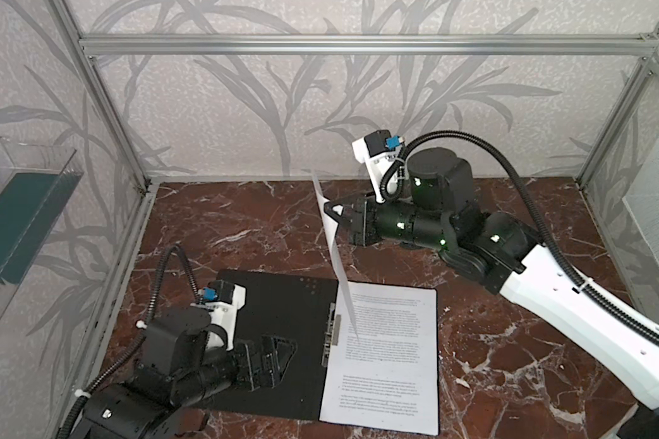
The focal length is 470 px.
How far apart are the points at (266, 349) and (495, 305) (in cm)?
57.6
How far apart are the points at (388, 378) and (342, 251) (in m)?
0.32
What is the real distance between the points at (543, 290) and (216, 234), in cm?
82.6
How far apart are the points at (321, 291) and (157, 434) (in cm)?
56.1
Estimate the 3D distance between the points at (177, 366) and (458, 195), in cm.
36.8
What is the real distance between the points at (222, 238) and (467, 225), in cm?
72.8
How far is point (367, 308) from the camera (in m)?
0.99
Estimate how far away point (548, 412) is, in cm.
86.3
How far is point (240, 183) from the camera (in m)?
1.24
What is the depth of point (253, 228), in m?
1.14
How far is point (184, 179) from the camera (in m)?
1.25
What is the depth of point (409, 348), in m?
0.93
